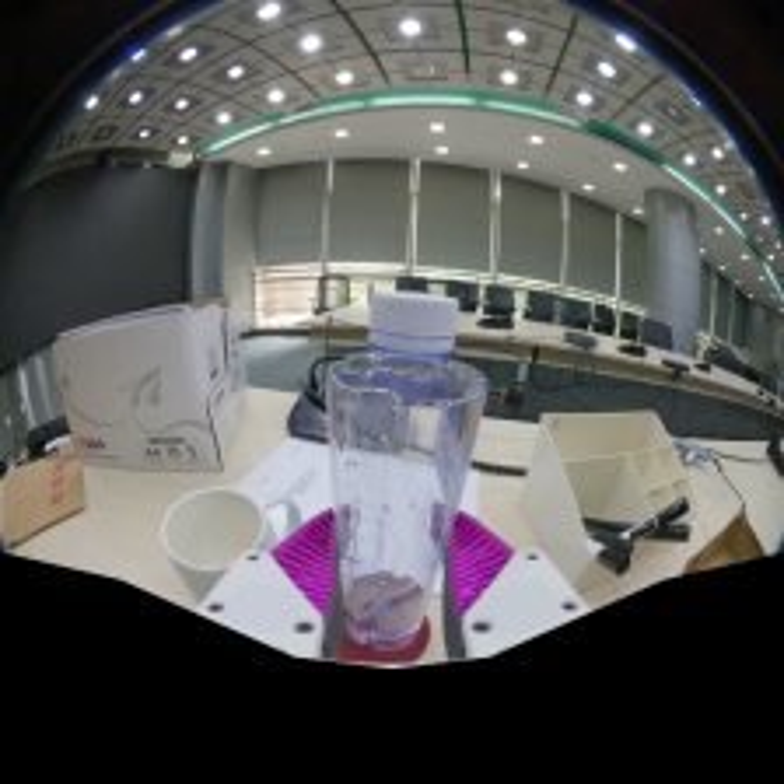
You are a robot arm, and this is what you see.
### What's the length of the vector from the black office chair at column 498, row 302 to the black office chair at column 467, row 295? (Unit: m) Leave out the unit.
0.534

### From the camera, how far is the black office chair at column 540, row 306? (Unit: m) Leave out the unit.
4.333

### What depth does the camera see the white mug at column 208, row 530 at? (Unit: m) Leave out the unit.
0.195

